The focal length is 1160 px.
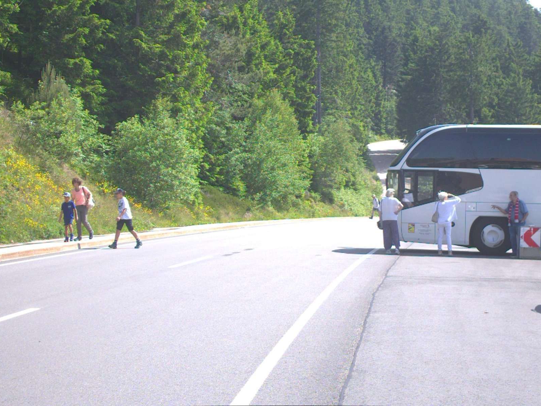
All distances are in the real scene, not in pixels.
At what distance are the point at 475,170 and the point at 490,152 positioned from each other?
61 centimetres

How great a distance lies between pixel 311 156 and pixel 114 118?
871 inches

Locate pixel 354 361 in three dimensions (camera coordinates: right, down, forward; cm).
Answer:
(75, 140, 1035)

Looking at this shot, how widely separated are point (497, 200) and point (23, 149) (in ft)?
55.3

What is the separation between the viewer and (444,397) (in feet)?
27.7

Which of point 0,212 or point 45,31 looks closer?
point 0,212

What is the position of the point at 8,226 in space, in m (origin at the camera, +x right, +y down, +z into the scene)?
(-6.98, 0.62, 30.96)

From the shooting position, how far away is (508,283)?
20274 millimetres

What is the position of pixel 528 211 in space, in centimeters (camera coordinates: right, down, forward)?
(656, 22, 2935)

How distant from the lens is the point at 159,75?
5840 cm

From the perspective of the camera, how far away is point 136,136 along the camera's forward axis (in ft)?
164

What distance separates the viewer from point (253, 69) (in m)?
77.2

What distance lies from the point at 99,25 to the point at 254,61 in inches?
666

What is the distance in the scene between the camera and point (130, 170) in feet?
180

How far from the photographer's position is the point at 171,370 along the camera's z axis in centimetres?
962

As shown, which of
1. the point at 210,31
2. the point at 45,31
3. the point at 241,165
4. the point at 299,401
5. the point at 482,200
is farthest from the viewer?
the point at 241,165

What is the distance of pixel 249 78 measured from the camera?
71.3 meters

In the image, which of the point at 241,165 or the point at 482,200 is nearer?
the point at 482,200

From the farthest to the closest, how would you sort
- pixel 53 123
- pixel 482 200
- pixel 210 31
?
pixel 210 31 > pixel 53 123 > pixel 482 200

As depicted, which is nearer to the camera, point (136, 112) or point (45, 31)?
point (45, 31)

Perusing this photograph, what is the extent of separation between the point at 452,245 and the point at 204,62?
109 ft

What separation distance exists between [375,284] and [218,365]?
31.6ft

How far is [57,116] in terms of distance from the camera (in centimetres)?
4286
